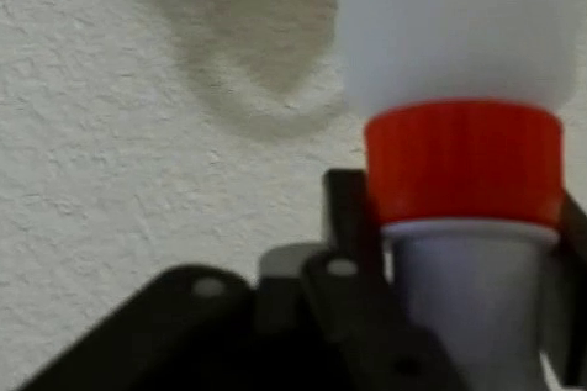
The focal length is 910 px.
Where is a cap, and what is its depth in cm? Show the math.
Location: (463, 152)
Opposite edges: (367, 160), (561, 163)
Size in pixels = √((561 − 367)² + (163 − 160)²) = 194 px
Actual size ≈ 3.2 cm
Depth = focal length × actual size / size in pixels = 910 × 3.2 / 194 = 15.0 cm
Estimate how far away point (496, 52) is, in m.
0.15
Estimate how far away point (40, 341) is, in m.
0.36
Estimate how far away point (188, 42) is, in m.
0.44
